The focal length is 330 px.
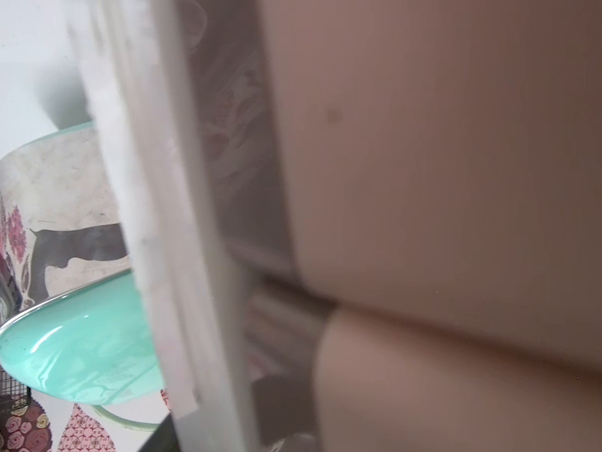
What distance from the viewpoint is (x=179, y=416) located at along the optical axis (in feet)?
0.235

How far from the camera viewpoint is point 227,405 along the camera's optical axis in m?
0.064

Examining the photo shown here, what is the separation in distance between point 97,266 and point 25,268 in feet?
0.165

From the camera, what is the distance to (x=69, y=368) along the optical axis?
0.792 ft

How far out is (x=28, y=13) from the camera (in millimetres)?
229

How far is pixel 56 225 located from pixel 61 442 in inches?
20.88

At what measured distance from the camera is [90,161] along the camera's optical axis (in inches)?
10.27

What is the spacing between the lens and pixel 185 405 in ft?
0.229

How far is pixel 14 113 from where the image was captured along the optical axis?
0.297 m

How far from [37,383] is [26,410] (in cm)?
46.3

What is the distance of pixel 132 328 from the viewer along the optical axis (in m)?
0.239

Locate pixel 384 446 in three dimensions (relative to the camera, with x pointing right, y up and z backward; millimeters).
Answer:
(13, -31, -51)

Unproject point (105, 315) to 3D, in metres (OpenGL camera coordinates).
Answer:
(-0.128, -0.055, -0.219)

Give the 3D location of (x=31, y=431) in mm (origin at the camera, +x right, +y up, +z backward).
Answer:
(-452, -321, -560)

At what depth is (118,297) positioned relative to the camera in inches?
8.52
